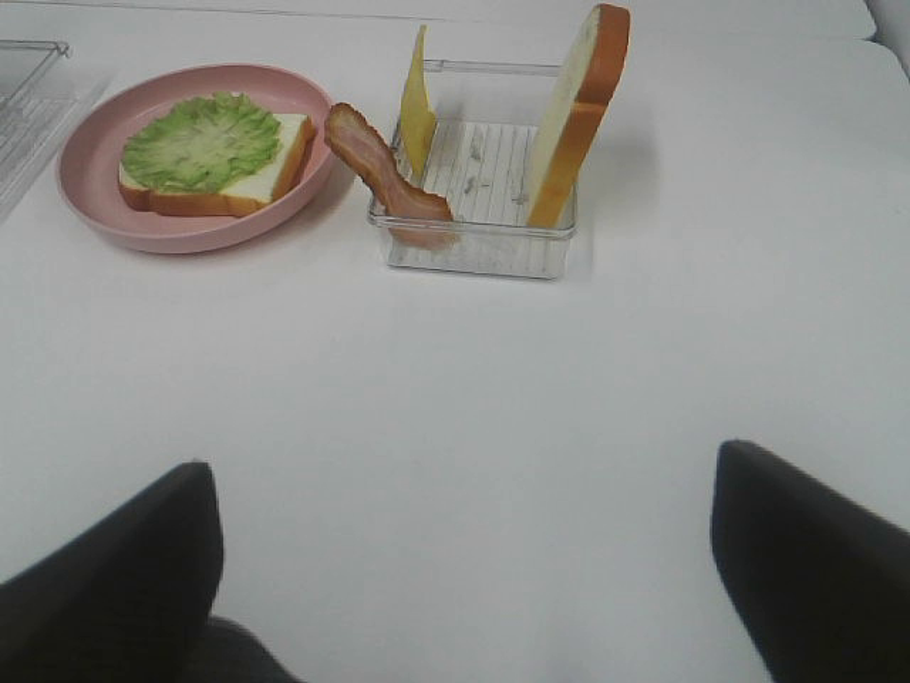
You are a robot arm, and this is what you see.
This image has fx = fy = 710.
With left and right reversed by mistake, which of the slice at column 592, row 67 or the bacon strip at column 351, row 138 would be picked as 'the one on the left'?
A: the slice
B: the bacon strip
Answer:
A
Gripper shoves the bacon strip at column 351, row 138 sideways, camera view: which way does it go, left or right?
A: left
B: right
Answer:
A
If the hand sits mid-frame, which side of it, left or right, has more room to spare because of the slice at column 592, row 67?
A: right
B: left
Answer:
B
